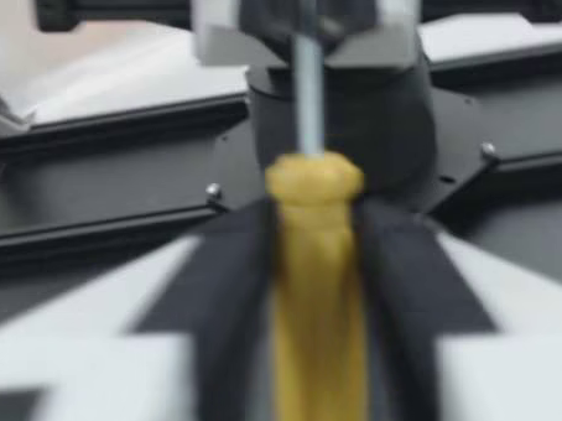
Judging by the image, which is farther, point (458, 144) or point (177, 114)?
point (177, 114)

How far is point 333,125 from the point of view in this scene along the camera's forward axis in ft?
1.665

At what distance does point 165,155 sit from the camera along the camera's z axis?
26.82 inches

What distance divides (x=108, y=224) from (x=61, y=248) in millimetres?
38

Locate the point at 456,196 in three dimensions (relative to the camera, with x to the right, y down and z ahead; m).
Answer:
(0.117, -0.010, 0.524)

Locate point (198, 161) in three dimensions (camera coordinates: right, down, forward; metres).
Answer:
(-0.068, -0.041, 0.661)

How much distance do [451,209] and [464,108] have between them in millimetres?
109

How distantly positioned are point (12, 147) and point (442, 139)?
38.8cm

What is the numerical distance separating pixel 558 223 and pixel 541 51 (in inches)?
9.54

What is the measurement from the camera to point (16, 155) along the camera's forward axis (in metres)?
0.723

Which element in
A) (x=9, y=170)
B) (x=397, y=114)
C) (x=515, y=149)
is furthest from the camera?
(x=9, y=170)

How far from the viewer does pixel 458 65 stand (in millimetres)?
701

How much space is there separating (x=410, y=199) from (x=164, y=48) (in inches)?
13.31

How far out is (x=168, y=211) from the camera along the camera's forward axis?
575 mm

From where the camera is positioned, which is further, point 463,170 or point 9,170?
point 9,170

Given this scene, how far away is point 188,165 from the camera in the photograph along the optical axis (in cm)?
66.0

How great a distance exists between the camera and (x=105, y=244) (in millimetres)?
572

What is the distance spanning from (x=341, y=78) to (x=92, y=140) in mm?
305

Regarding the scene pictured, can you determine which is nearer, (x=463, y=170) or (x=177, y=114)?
(x=463, y=170)

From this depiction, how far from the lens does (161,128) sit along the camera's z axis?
71.9 centimetres

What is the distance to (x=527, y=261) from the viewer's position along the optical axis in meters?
0.484

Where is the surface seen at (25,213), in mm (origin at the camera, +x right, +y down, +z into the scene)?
(-203, 3, 638)

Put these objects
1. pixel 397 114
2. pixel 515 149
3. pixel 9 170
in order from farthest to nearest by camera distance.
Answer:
pixel 9 170 > pixel 515 149 > pixel 397 114
